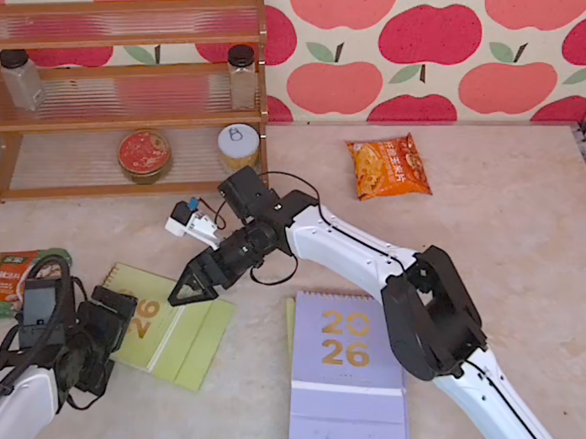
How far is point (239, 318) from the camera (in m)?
0.968
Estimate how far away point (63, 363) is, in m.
0.654
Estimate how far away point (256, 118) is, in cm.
103.2
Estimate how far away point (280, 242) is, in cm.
81.4
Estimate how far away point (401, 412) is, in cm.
81.5
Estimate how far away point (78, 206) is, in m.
1.107
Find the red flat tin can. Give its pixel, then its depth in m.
(144, 156), 1.120 m
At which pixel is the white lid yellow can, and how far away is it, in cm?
(238, 141), 111.7 cm
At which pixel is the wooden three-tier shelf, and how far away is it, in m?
(139, 92), 1.194 m
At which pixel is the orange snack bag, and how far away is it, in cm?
(377, 163), 111.6 cm
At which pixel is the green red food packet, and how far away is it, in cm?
(11, 267), 100.2 cm
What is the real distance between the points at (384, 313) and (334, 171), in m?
0.508
